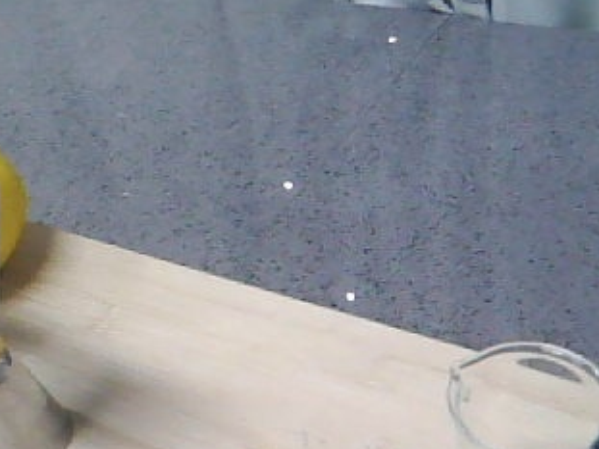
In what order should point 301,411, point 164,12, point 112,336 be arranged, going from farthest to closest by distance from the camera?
1. point 164,12
2. point 112,336
3. point 301,411

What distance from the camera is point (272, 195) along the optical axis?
52.5 centimetres

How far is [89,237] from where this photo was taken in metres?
0.478

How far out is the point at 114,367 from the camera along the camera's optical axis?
1.317 ft

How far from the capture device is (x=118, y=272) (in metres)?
0.453

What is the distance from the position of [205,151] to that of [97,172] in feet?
0.215

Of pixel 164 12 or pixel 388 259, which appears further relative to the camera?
pixel 164 12

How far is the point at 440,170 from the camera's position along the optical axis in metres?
0.528

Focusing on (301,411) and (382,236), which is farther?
(382,236)

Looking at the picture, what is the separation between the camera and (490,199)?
0.501 meters

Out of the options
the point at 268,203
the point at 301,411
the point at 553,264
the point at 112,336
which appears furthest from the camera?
the point at 268,203

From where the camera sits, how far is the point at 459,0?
673 mm

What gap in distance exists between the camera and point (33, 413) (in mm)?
356

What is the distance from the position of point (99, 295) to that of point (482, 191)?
20.9 cm

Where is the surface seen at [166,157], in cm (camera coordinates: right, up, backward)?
(-8.0, 4.1, -56.9)

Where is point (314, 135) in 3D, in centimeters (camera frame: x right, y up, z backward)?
(0.9, 5.4, -57.2)

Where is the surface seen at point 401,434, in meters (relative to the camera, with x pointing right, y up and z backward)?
(0.038, -0.079, -0.356)

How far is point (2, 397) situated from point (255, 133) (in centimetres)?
27.5

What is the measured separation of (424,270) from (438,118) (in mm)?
144

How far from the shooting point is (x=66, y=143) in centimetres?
59.3

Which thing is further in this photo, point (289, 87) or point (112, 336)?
point (289, 87)

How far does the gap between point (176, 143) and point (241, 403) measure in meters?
0.243

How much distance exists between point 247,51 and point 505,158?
22.5 cm
